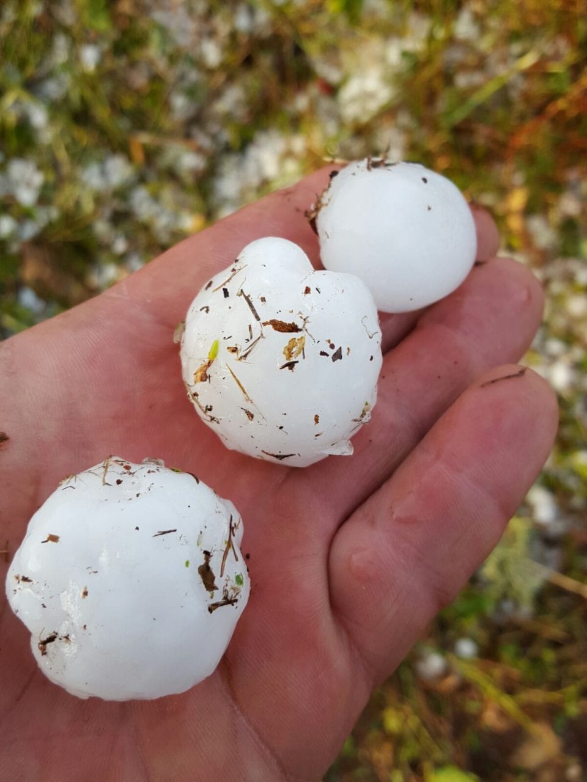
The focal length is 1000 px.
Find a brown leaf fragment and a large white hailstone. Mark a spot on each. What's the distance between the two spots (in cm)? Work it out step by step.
Brown leaf fragment: at (228, 547), depth: about 17.5 cm
Large white hailstone: at (131, 580), depth: about 16.4 cm
Gap in the image plane: about 1.6 cm
Depth gap = 17.5 - 16.4 = 1.1 cm
Distance = sqrt(gap in the image plane^2 + depth gap^2) = sqrt(1.6^2 + 1.1^2) = 1.9 cm
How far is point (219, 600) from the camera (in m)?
0.171
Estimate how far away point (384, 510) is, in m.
0.189
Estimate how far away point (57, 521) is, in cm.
16.7
